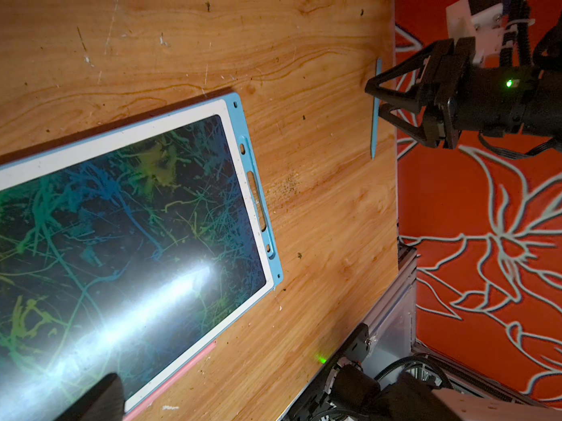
Relative to the gripper, is the pink strip on the left? Answer yes or no. Answer: yes
I need the approach-axis distance from the fingertips to the pink strip. Answer: The pink strip is 11.9 centimeters ahead.
